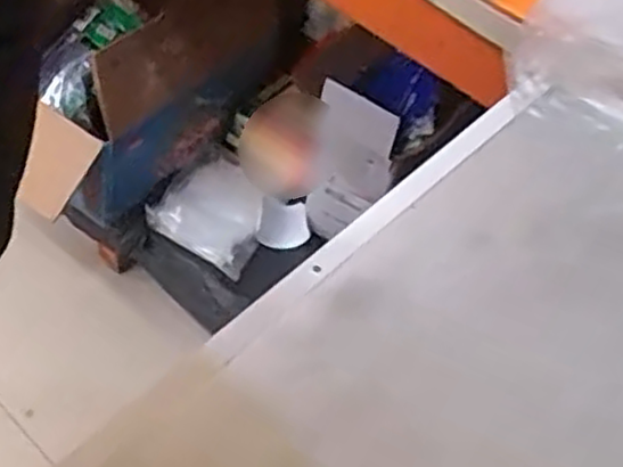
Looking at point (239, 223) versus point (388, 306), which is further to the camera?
point (239, 223)

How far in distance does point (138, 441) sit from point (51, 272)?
102.0cm

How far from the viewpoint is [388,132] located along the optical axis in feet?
3.501

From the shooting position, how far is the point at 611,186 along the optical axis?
17.61 inches

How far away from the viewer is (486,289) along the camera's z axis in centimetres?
40.7

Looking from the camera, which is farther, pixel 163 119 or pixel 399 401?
pixel 163 119

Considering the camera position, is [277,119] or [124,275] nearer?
[277,119]

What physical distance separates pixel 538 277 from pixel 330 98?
72.8 cm

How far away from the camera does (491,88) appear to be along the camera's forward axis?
1.918ft

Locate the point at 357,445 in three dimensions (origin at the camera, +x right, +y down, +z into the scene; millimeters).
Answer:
(18, 87, 353)

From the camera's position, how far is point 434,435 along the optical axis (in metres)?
0.357

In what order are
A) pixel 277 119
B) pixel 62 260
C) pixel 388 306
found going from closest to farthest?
pixel 388 306 → pixel 277 119 → pixel 62 260

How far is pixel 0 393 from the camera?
1.176 m

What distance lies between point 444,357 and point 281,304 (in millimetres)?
76

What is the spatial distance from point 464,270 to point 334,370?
85 millimetres

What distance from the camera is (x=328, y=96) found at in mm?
1108

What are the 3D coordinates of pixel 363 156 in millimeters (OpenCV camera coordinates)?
(66, -100, 1113)

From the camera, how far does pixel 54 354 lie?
1.234 m

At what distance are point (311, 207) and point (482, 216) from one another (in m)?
0.778

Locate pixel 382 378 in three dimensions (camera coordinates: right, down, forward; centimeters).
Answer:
(3.0, 6.3, 37.4)

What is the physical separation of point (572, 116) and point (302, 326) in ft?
0.666

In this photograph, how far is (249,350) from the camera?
0.378 m

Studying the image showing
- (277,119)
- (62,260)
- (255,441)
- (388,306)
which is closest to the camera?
(255,441)
